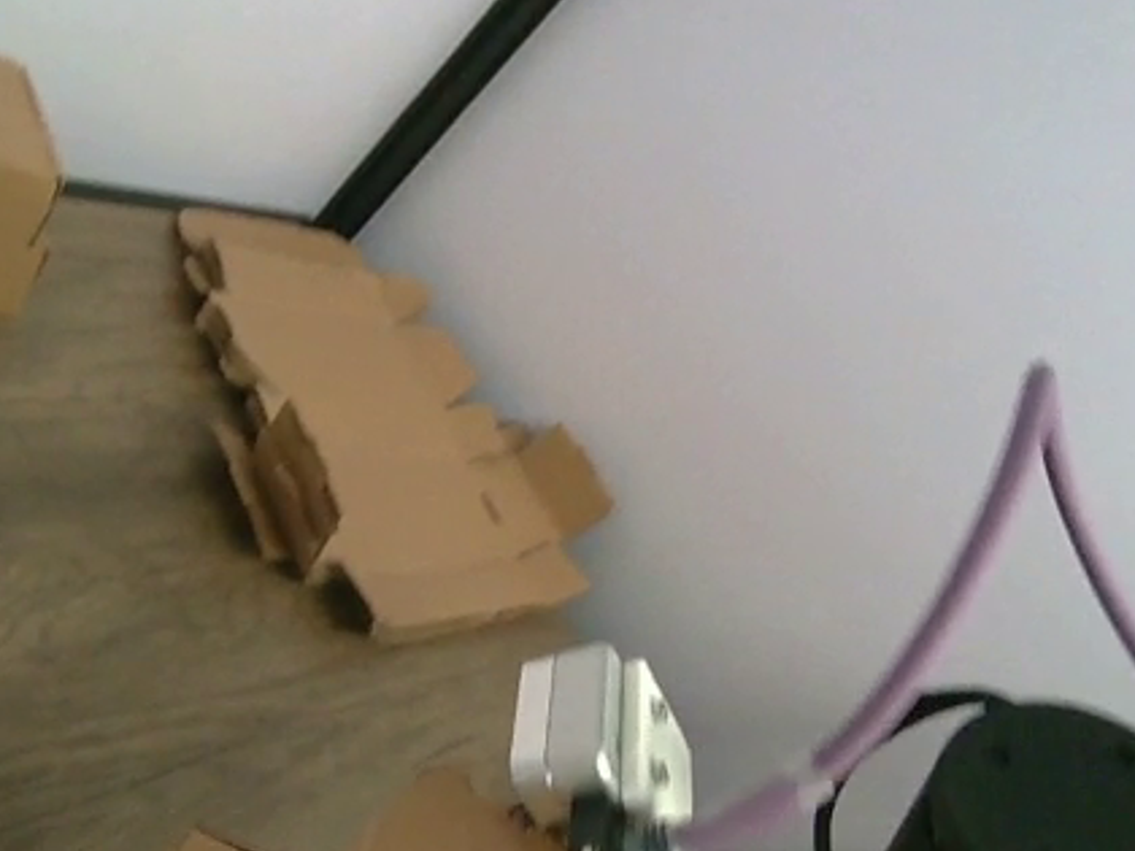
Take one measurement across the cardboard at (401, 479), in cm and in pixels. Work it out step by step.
Real span ≈ 35.3 cm
Edge pixels: (185, 260), (528, 609)
Span in pixels = √((528 − 185)² + (609 − 260)²) = 489 px
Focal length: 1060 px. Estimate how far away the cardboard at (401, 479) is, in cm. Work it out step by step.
Distance = focal length × real span / span in pixels = 1060 × 35.3 / 489 = 76.5 cm
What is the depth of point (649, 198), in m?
0.818
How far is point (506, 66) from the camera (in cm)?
87.5
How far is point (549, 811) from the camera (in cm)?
24.5
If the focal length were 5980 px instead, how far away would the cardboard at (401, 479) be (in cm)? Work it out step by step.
Distance = focal length × real span / span in pixels = 5980 × 35.3 / 489 = 431.7 cm
